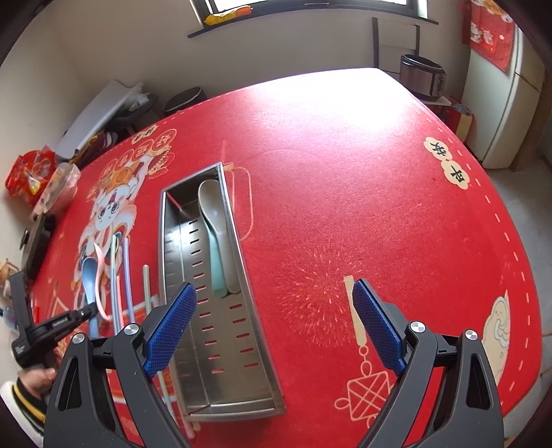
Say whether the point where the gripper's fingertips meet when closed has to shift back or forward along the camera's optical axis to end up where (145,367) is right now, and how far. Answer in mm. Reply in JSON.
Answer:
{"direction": "back", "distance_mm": 75}

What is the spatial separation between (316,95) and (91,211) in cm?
59.1

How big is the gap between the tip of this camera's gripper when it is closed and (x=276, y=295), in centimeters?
8.3

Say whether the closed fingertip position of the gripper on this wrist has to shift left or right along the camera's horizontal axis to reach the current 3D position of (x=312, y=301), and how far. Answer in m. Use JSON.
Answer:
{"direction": "right", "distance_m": 0.038}

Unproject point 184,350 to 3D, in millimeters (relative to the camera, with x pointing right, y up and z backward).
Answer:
(-89, -122, -176)

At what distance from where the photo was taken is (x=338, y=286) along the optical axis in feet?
0.64

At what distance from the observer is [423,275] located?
177 mm

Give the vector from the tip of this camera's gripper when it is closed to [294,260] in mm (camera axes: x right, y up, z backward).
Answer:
(22, 3, -91)

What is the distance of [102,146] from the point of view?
69.2 cm

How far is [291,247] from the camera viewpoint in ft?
0.75

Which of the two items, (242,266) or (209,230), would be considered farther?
(209,230)

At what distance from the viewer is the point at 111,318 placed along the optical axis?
0.760 feet

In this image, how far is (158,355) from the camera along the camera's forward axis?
6.6cm

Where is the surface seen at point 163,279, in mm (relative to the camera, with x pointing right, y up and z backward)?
(-114, -53, -198)

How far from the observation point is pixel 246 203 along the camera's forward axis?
27.3 cm

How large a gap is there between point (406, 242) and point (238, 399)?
0.24 m

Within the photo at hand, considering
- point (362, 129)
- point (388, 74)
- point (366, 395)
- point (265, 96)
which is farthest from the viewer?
point (388, 74)

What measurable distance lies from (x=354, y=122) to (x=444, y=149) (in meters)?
0.16

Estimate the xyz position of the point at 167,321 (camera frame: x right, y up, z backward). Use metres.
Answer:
(-0.046, -0.041, -0.080)

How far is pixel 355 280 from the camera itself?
195 millimetres

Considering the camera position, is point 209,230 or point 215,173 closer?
point 209,230

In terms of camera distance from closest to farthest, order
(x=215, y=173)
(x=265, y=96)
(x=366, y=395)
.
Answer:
(x=366, y=395)
(x=215, y=173)
(x=265, y=96)

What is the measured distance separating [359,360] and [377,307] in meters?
0.12

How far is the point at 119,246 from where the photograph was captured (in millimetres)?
297

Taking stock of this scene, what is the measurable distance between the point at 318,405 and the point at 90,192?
686 millimetres

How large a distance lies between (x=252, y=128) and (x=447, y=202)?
1.115 feet

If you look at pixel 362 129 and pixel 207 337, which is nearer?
pixel 207 337
